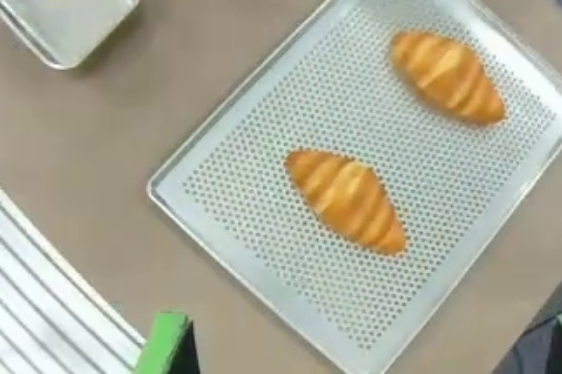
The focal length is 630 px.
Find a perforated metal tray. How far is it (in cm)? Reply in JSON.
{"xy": [329, 91], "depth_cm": 67.0}
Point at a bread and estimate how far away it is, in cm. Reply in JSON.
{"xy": [345, 193], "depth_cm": 60.5}
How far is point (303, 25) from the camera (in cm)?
67.3
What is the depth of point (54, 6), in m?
0.630
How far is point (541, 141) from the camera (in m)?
0.701
